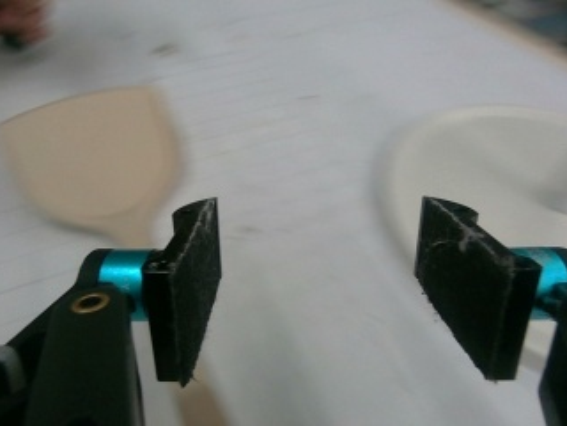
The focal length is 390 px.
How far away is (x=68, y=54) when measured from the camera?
35.9 cm

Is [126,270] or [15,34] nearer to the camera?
[126,270]

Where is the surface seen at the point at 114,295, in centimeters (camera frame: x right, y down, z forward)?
(-3.0, 1.5, 6.8)

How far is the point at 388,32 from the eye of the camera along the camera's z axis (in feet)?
1.322

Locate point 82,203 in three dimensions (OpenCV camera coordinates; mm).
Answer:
(-120, -6, 227)

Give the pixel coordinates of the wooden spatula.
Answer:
(85, 164)

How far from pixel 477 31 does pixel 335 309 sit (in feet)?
1.239

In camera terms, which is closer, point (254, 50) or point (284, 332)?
point (284, 332)

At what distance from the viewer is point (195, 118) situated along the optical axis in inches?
11.48

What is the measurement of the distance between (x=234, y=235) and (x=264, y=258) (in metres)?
0.023

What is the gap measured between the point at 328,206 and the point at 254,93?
0.137 meters

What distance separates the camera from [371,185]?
0.808ft

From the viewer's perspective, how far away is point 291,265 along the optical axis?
20.4cm

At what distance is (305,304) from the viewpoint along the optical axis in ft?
0.620

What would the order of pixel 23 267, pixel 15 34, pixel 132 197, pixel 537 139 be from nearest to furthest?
pixel 23 267
pixel 132 197
pixel 537 139
pixel 15 34

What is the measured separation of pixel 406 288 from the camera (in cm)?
19.6

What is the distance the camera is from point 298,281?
0.650ft

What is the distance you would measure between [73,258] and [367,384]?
0.161 m
